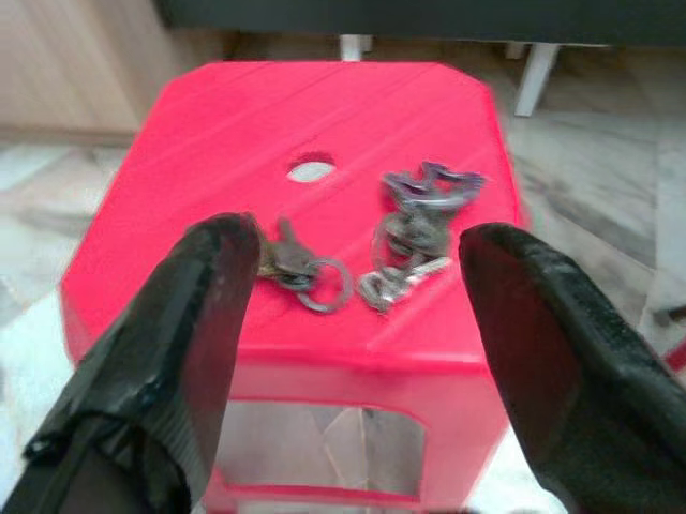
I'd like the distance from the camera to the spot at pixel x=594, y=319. 60 millimetres
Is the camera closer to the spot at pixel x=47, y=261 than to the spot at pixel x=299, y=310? Nope
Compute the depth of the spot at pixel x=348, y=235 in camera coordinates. 239 millimetres
